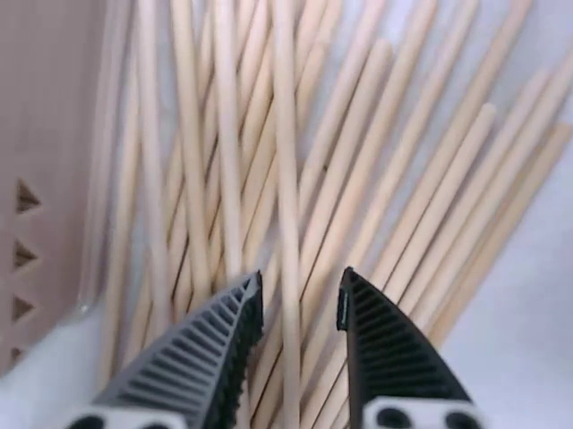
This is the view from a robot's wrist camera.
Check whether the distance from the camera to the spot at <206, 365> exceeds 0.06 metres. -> Yes.
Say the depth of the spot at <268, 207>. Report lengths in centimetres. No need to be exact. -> 13 centimetres.
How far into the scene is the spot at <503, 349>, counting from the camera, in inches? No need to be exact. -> 5 inches.
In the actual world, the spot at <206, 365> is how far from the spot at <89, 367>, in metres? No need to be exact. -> 0.09 metres.
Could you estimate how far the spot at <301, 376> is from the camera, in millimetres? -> 143 millimetres.
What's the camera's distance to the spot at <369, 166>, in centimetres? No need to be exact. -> 12 centimetres.
